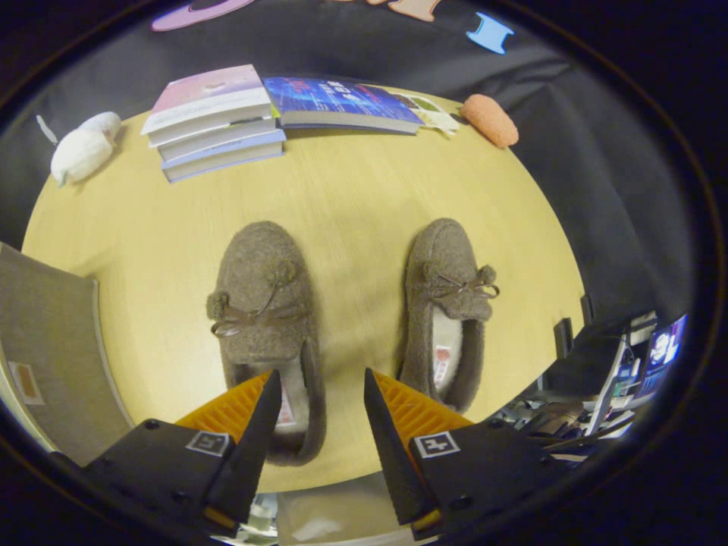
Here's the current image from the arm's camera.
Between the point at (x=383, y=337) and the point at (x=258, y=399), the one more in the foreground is the point at (x=258, y=399).
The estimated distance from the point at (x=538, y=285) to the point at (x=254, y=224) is 44.3cm.
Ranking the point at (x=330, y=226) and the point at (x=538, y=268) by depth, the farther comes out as the point at (x=538, y=268).
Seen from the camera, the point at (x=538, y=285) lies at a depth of 36.1cm.
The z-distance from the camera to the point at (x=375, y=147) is 36.9cm.
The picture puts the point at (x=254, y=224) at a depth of 20.7cm.
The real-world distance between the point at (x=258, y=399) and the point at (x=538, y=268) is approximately 47.1cm.
